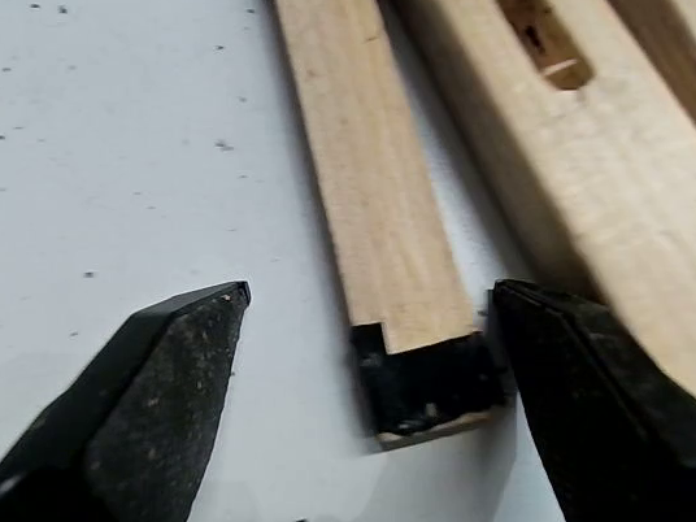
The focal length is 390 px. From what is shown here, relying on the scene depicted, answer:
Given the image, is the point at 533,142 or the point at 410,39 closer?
the point at 533,142

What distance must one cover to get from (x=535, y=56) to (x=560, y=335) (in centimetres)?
6.9

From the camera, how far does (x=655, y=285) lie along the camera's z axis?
74 millimetres

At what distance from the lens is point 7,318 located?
0.092 metres

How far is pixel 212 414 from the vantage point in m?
0.083

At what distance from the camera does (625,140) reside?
3.23 inches

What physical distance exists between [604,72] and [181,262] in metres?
0.106

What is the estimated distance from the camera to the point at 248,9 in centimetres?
11.7

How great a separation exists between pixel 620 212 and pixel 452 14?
0.058 metres

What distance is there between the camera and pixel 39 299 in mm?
94

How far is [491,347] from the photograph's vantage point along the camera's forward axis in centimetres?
8.9

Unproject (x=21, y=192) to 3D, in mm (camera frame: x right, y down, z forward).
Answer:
(-83, -17, 102)

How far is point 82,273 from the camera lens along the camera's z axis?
0.096 meters

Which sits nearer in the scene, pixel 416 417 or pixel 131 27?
pixel 416 417

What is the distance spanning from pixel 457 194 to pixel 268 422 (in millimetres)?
71

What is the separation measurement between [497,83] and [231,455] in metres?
0.099

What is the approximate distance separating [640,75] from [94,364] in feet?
0.394

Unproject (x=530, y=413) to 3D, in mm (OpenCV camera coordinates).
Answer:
(39, 32, 82)

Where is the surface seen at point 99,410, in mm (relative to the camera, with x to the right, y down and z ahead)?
(-33, 20, 53)

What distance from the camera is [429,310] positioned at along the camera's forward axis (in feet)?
0.276
